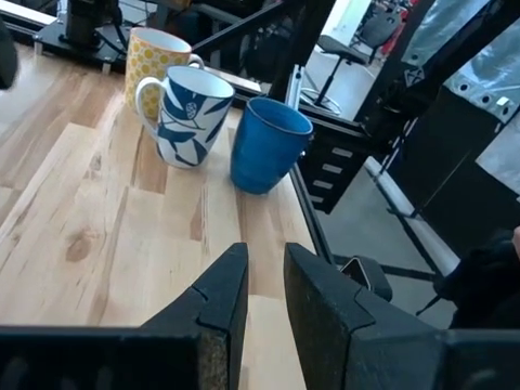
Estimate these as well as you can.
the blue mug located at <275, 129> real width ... 8.0 cm
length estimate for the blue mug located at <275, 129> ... 12.2 cm
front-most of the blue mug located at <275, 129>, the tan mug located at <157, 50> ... the blue mug
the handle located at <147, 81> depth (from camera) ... 39.3 cm
